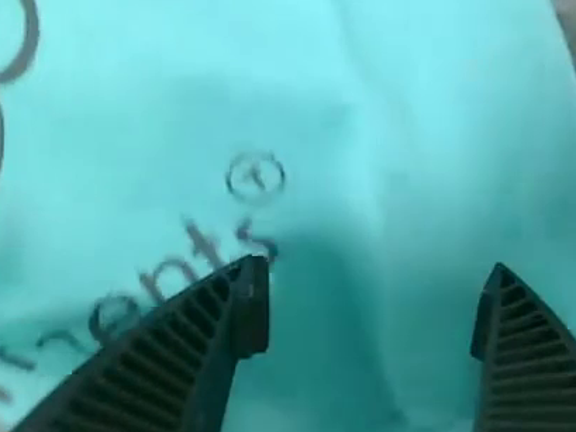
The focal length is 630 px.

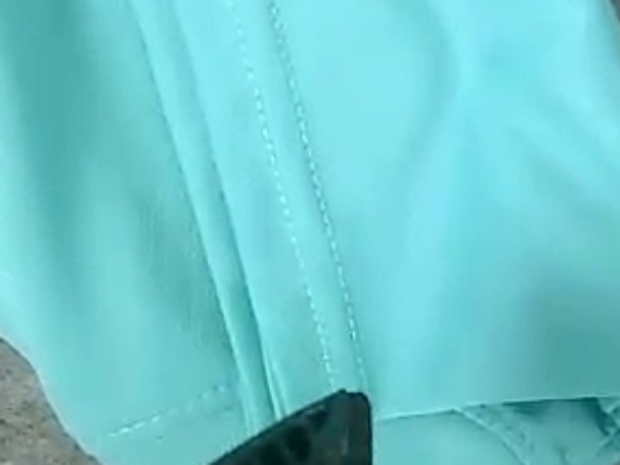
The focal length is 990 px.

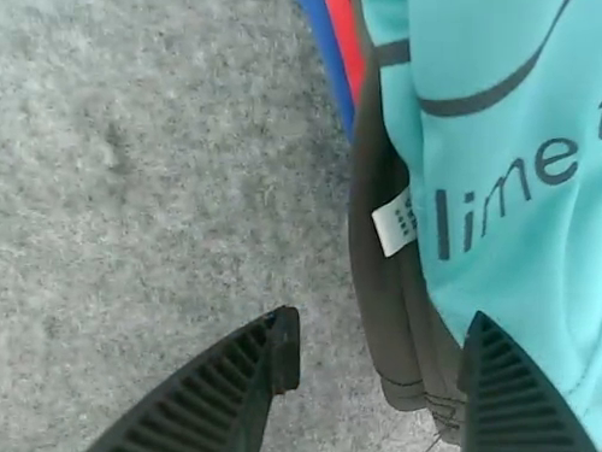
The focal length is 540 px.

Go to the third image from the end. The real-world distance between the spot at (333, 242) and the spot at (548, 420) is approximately 6.2 centimetres.
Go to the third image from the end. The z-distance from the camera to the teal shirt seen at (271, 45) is 13.6 centimetres.
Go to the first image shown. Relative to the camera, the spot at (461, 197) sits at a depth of 13.9 centimetres.
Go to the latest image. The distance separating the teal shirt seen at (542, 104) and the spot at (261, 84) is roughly 9.8 centimetres.
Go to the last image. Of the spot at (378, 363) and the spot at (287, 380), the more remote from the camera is the spot at (378, 363).
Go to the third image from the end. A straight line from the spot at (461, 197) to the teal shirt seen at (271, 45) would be 5.3 centimetres long.
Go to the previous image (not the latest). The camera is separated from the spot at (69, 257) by 18.8 centimetres.
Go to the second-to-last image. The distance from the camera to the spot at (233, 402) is 19.8 centimetres.
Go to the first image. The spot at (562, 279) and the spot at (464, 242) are 2.3 centimetres apart.
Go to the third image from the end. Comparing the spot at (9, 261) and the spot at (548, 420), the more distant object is the spot at (9, 261).
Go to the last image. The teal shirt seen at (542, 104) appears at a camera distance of 11.8 centimetres.
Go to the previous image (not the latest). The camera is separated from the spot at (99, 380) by 19.3 centimetres.
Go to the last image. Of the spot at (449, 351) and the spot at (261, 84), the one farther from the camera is the spot at (261, 84).
